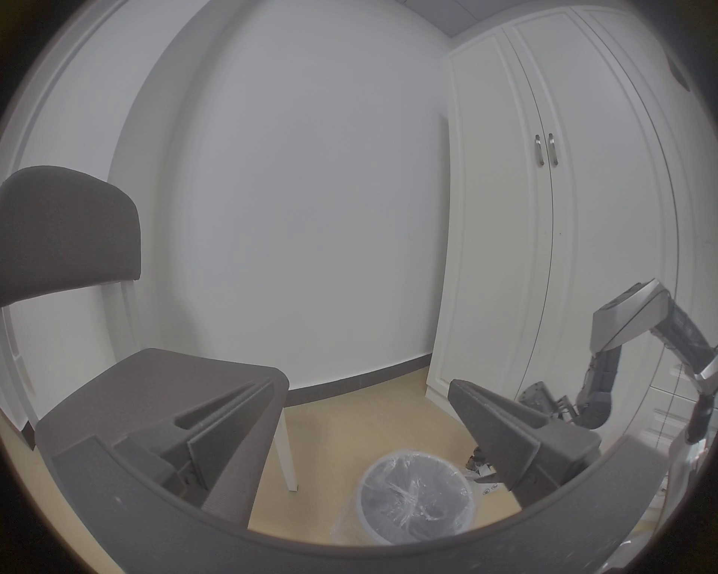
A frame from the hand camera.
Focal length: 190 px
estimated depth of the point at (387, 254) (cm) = 85
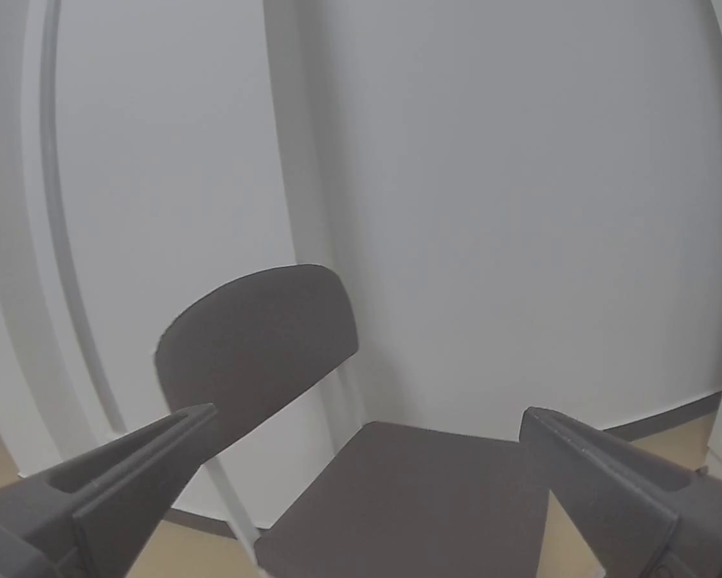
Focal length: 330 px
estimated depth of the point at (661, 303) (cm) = 76
